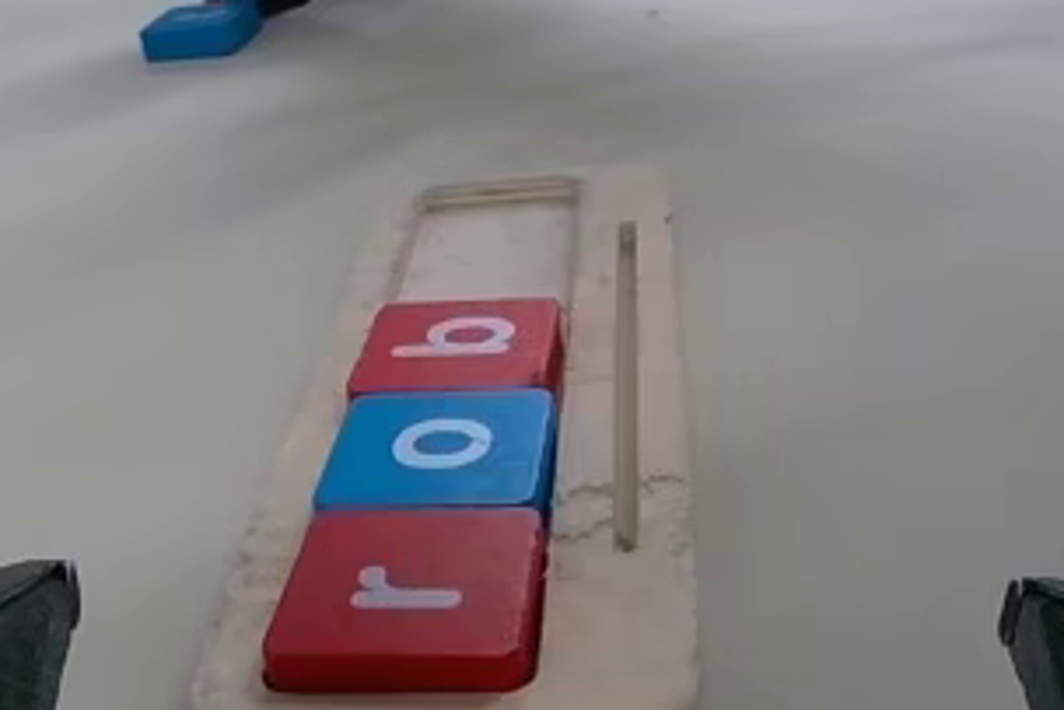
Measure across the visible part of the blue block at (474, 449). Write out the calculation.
True size ≈ 3.1 cm
Edge pixels: (334, 449), (551, 449)
Apparent size = 551 - 334 = 217 px
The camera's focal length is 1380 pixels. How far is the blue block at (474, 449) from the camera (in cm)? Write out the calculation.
Distance = focal length × true size / apparent size = 1380 × 3.1 / 217 = 19.7 cm
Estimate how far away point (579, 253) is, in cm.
25.5
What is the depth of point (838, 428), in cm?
21.0
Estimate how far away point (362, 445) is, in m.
0.200
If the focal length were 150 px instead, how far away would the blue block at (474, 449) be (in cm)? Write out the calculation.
Distance = focal length × true size / apparent size = 150 × 3.1 / 217 = 2.1 cm
